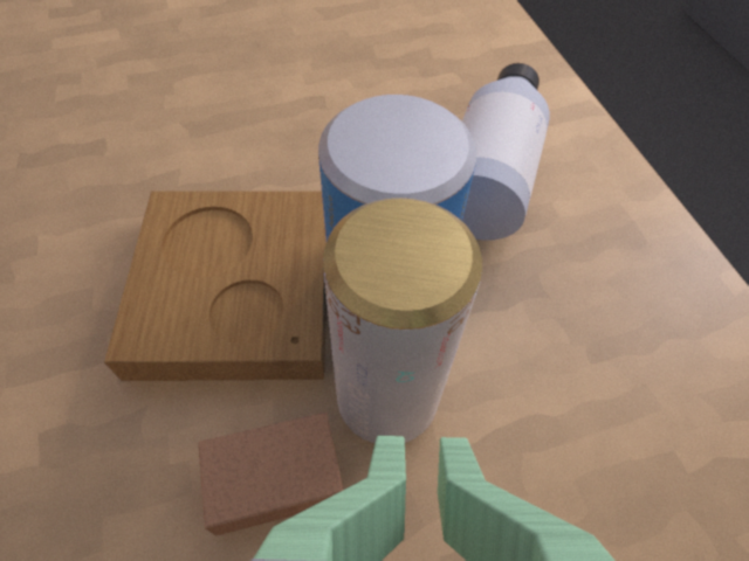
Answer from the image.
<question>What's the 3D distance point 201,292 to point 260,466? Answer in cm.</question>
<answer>10.1</answer>
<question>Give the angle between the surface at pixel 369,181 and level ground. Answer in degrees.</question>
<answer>2</answer>
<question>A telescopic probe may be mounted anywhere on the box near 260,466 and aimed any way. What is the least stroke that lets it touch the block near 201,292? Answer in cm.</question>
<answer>2.6</answer>
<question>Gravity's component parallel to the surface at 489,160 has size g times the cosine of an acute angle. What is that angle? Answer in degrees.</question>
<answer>87</answer>
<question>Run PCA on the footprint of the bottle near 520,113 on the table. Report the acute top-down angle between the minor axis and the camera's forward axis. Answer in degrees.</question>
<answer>71</answer>
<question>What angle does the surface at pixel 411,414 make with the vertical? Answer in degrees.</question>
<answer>0</answer>
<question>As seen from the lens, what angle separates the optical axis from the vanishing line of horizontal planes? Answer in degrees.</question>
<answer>57</answer>
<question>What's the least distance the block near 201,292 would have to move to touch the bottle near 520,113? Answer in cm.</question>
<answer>6.5</answer>
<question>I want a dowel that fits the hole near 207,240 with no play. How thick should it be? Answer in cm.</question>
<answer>5.2</answer>
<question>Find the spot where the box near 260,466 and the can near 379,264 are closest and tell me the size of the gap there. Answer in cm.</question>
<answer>0.8</answer>
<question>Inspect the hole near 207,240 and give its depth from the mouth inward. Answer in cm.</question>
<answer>0.4</answer>
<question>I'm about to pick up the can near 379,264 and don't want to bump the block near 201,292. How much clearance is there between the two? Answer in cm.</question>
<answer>0.9</answer>
